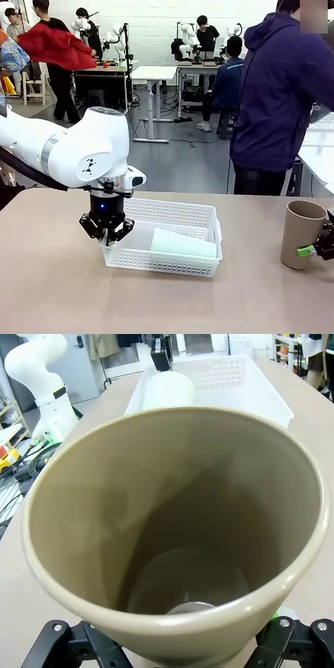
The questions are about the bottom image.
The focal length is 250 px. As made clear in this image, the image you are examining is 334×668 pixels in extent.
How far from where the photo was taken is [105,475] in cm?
11.8

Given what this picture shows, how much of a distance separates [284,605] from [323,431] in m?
0.319

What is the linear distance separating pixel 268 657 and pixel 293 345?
2.901 m

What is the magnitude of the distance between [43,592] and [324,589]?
0.275 metres

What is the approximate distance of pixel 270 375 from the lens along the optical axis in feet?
2.026

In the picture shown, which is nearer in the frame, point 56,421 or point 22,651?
point 22,651

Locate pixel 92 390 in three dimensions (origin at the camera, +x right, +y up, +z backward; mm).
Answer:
(-1175, 1714, -3589)

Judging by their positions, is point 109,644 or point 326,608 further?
point 326,608

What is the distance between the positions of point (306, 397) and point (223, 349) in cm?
343.1

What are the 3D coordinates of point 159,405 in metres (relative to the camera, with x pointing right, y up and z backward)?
(-0.012, 0.128, -0.324)

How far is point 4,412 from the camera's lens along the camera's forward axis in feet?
8.548

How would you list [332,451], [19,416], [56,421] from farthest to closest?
[19,416], [56,421], [332,451]

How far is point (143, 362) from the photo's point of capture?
3525mm

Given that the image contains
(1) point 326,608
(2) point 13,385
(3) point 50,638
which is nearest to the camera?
(3) point 50,638

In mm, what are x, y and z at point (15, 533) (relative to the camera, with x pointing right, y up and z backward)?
(-219, -44, -317)

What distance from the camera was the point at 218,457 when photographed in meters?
0.121

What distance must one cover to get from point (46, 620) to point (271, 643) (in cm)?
21.6

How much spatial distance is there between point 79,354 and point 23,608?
12.802 ft

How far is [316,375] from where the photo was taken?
1680mm

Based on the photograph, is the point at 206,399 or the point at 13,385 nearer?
the point at 206,399

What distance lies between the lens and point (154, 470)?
0.428 feet

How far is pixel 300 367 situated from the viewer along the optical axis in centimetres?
213.4

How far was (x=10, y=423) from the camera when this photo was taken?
280.1cm
